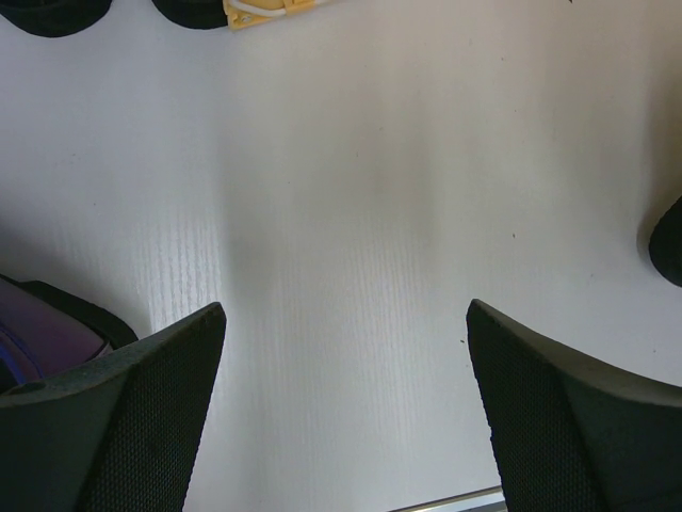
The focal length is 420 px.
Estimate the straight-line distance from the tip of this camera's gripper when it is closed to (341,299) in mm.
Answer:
156

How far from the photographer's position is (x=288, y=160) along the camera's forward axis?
0.29m

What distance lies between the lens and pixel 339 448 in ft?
1.02

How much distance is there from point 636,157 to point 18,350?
44.7cm

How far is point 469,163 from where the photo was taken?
0.32m

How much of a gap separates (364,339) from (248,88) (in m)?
0.20

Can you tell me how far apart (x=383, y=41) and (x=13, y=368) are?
0.961 ft

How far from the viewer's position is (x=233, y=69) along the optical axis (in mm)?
281

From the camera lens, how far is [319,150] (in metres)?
0.30

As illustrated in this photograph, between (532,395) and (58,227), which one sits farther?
(58,227)

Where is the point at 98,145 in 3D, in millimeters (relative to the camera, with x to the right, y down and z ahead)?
(-159, -72, 265)

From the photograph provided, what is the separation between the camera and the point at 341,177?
0.985 ft

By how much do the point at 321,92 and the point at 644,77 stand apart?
28.1 centimetres

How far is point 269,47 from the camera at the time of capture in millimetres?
285

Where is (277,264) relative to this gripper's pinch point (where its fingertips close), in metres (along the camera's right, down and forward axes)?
(-0.047, -0.014, 0.144)

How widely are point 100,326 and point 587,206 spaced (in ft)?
1.22

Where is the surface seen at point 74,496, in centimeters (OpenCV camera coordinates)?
(-4.7, 4.1, 7.1)

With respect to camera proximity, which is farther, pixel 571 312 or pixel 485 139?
pixel 571 312

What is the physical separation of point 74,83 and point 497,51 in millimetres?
299

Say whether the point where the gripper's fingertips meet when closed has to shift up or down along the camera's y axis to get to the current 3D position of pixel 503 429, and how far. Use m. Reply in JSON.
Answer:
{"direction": "down", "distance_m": 0.028}

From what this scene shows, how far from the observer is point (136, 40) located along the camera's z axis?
267mm

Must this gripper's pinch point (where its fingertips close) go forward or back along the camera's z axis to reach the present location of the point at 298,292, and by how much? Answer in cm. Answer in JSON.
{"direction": "forward", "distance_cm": 14.9}

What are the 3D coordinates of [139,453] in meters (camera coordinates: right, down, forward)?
(-0.044, 0.042, 0.088)

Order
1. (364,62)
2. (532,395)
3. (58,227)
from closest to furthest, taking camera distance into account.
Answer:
(532,395), (58,227), (364,62)

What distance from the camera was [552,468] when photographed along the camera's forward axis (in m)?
0.09

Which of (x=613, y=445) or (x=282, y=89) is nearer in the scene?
(x=613, y=445)

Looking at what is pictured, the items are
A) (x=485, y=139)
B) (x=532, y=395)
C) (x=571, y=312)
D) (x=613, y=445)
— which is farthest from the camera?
(x=571, y=312)
